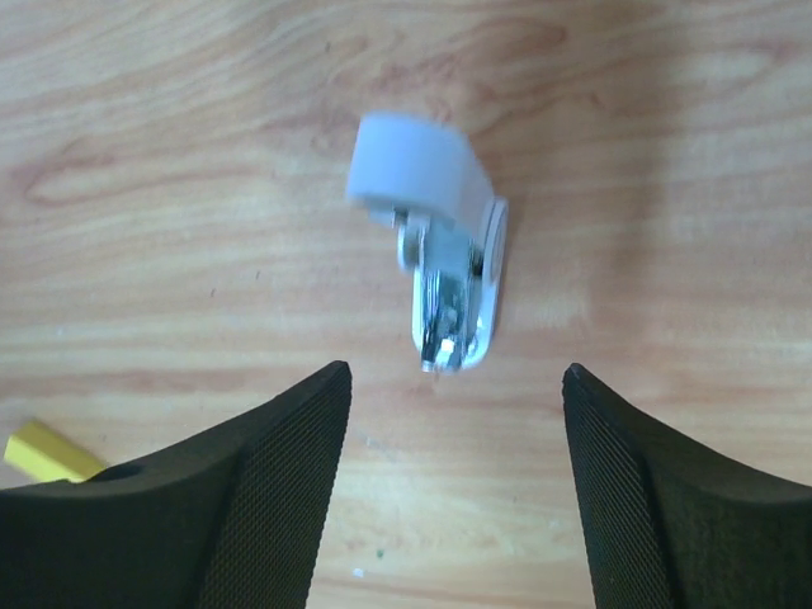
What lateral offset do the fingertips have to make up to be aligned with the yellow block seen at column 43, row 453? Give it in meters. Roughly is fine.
left by 0.22
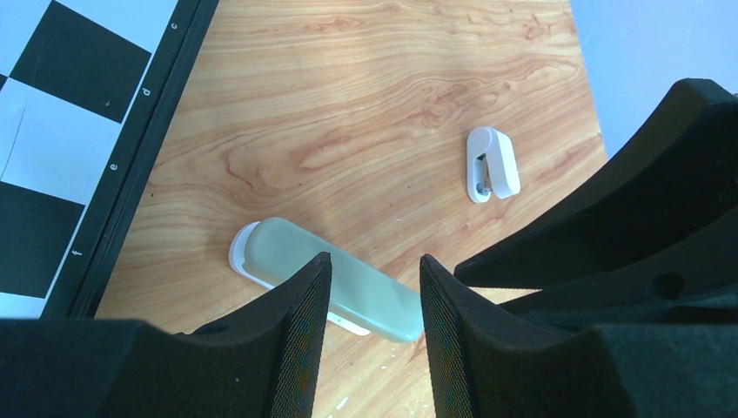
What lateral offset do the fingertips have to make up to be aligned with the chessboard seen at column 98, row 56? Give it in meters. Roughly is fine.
left by 0.11
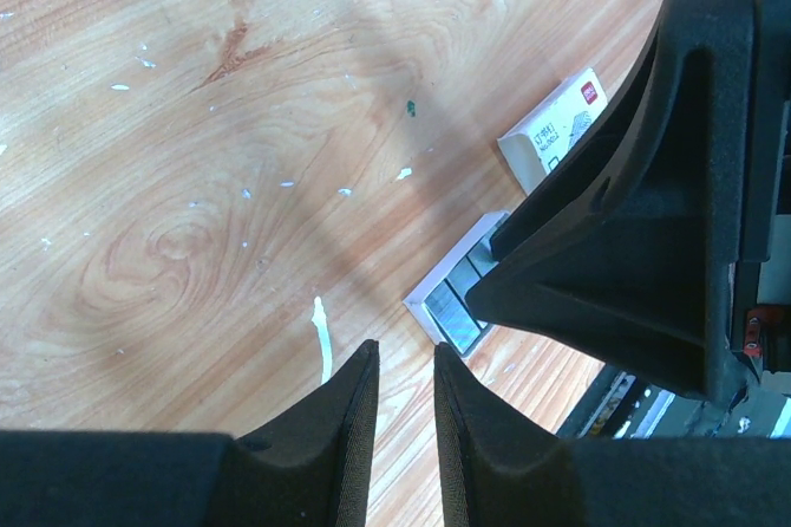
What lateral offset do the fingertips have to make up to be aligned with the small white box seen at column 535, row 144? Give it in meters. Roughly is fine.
right by 0.05
